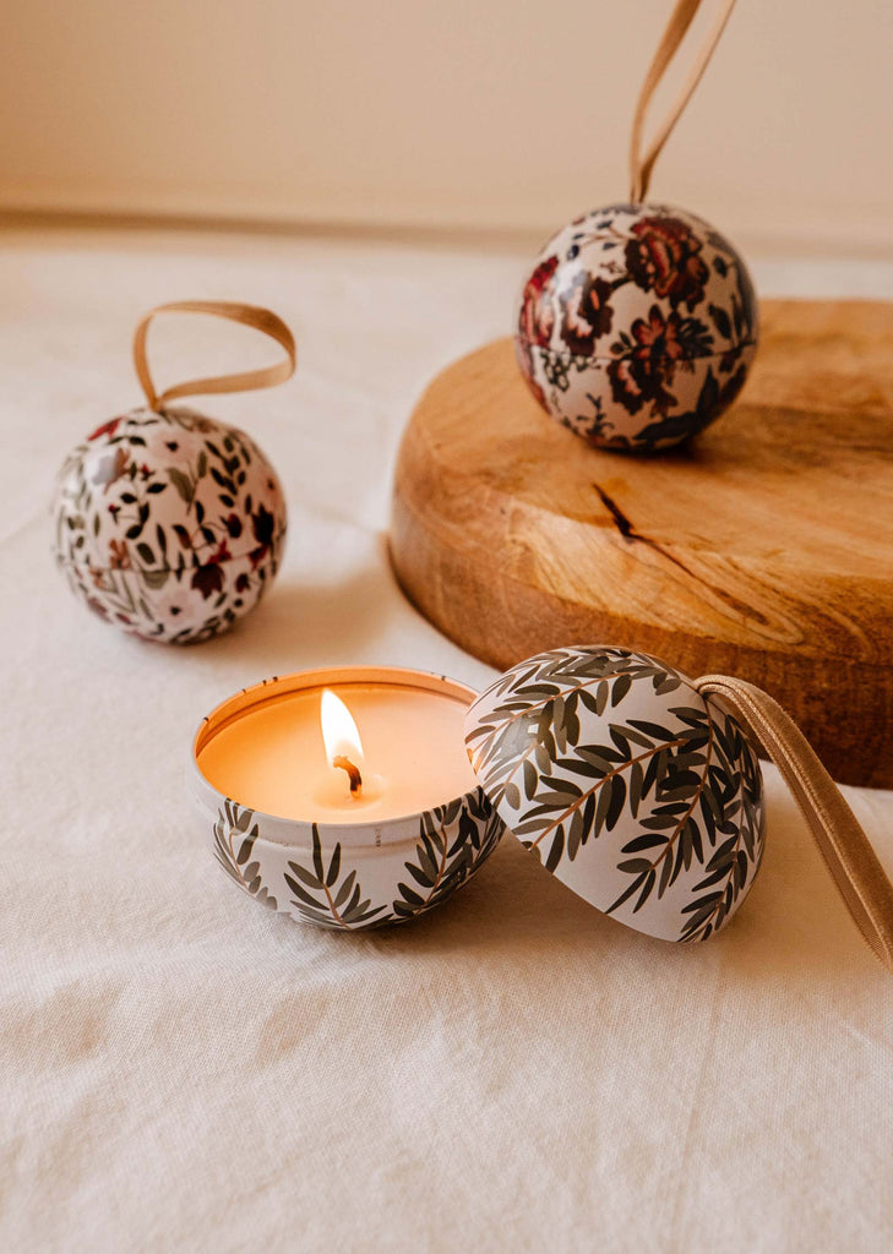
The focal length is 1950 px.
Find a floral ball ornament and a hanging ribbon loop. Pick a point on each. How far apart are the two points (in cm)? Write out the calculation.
Floral ball ornament: pixel (174, 502), depth ≈ 52.7 cm
Hanging ribbon loop: pixel (218, 380), depth ≈ 55.7 cm
Gap in the image plane ≈ 3.8 cm
Depth gap = 55.7 − 52.7 = 3.0 cm
Straight-line distance = √(gap in the image plane² + depth gap²) = √(3.8² + 3.0²) = 4.8 cm
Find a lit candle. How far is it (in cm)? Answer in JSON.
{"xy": [344, 792], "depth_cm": 44.2}
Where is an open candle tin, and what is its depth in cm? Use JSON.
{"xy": [539, 781], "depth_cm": 41.1}
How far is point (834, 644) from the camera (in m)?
0.491
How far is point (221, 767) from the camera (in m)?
0.451
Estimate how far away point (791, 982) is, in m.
0.438
